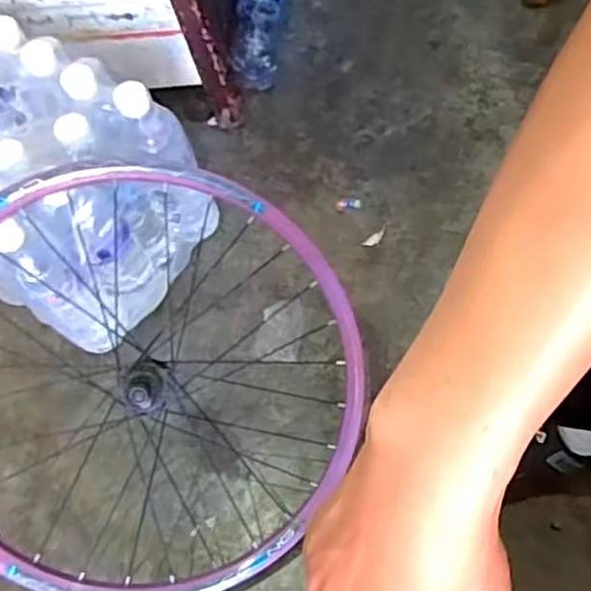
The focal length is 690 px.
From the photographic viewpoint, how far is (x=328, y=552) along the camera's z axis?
27.9cm

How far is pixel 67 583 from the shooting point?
2.140ft

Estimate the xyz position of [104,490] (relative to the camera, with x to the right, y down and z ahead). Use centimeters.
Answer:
(-20.1, 21.3, 76.0)

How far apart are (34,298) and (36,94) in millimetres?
207

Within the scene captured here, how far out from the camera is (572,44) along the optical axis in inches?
8.90

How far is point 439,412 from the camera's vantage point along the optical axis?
9.06 inches

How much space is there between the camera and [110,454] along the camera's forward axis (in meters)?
0.773

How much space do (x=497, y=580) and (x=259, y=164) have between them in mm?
751

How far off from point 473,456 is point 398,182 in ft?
2.257

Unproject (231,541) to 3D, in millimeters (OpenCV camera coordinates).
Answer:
(-63, 256, 707)

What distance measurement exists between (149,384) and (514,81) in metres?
0.640

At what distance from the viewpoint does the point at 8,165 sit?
719 mm

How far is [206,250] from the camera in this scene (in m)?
0.896

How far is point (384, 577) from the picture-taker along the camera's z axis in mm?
253

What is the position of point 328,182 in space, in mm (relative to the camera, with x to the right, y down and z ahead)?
(47, -139, 905)

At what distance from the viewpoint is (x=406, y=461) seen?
0.774ft
